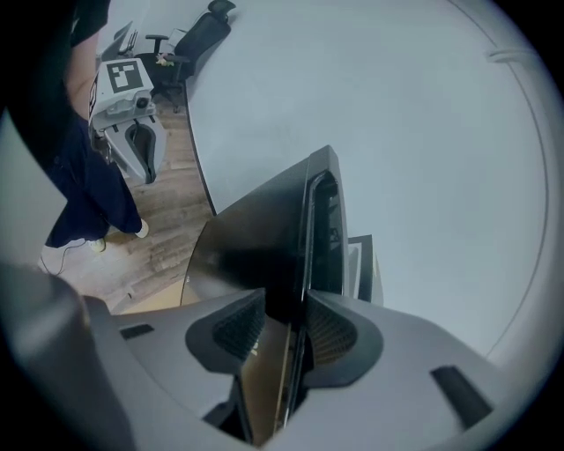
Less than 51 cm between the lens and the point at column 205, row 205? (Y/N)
N
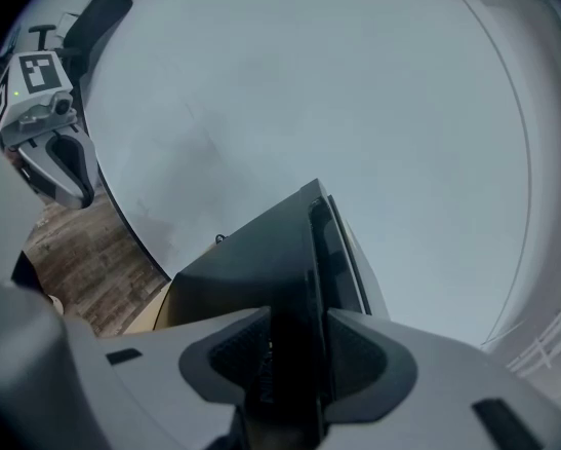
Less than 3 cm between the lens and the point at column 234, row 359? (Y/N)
N
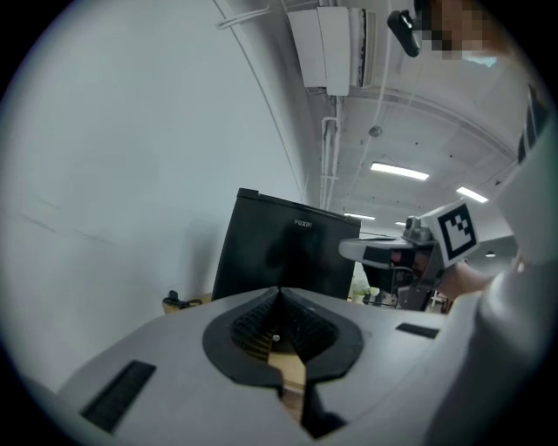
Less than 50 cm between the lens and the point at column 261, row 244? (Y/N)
Y
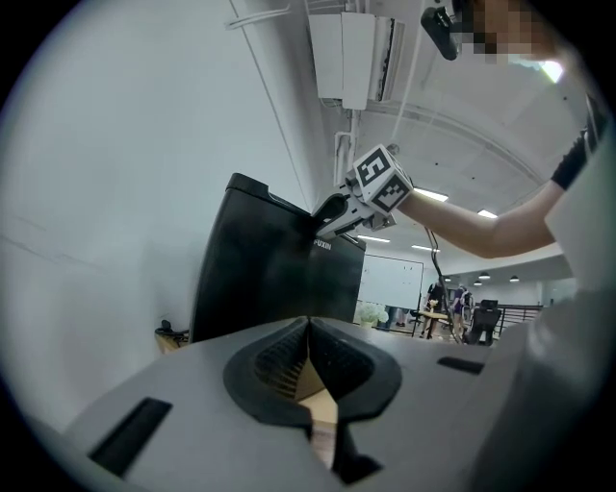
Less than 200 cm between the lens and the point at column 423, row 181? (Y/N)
N
